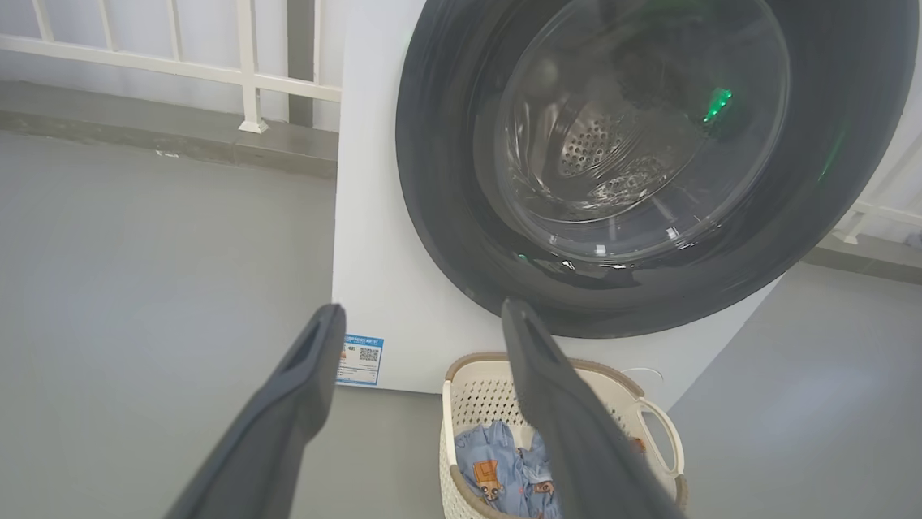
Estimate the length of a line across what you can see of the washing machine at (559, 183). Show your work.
Physical size ~ 50.7 cm
Edges: (338, 183), (864, 183)
Size in pixels = 864 - 338 = 526 px
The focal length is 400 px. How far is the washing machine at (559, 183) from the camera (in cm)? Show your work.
Distance from the camera = focal length * physical size / size in pixels = 400 * 50.7 / 526 = 38.6 cm
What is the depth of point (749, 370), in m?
0.814
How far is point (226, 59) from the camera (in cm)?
97.2
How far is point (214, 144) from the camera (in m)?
1.038
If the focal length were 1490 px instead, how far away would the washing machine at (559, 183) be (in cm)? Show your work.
Distance from the camera = focal length * physical size / size in pixels = 1490 * 50.7 / 526 = 143.6 cm
